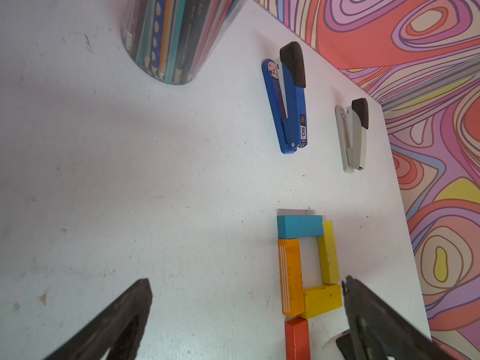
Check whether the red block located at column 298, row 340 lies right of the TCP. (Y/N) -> Y
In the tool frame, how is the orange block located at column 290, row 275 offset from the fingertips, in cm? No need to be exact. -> Using the gripper's own axes, the move from the fingertips to the orange block located at column 290, row 275 is 6 cm right, 13 cm down and 12 cm forward.
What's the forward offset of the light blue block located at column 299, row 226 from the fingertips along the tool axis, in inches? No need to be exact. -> About 6 in, forward only.
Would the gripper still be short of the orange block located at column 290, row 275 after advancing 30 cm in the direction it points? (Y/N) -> N
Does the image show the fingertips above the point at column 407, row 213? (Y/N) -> N.
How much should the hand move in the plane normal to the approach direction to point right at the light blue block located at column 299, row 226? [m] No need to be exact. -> The gripper should go 0.08 m right and 0.10 m down.
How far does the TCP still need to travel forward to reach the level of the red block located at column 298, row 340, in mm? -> 75 mm.
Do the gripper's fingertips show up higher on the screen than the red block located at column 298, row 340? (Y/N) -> Y.
